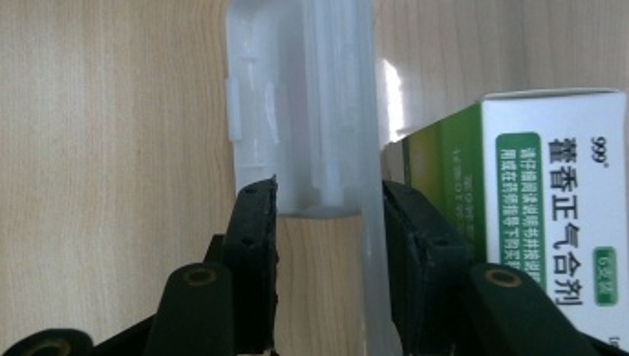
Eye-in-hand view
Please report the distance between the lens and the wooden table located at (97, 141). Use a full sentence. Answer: The wooden table located at (97, 141) is at a depth of 173 millimeters.
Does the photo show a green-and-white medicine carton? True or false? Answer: true
